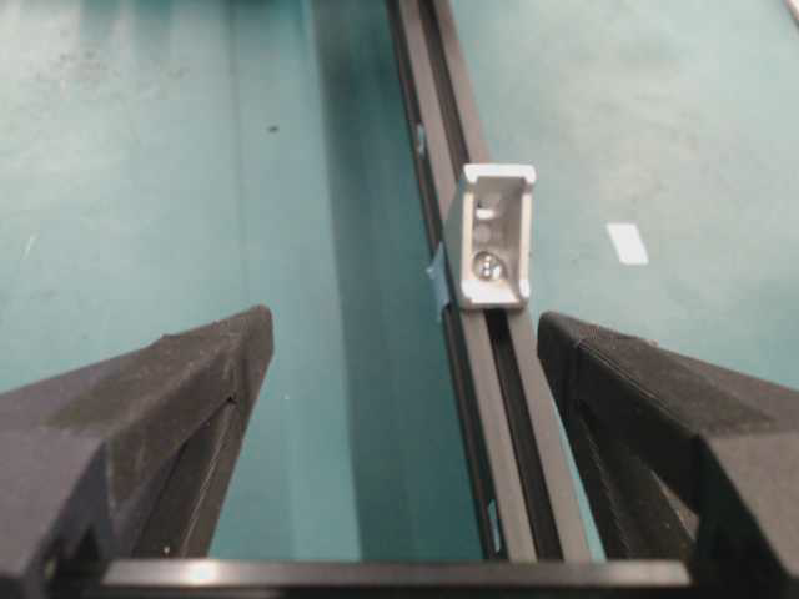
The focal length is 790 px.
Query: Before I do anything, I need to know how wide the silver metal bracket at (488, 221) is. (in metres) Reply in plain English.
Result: The true width of the silver metal bracket at (488, 221) is 0.023 metres.
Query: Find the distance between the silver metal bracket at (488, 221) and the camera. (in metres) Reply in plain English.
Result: From the viewpoint of this photo, the silver metal bracket at (488, 221) is 0.219 metres away.
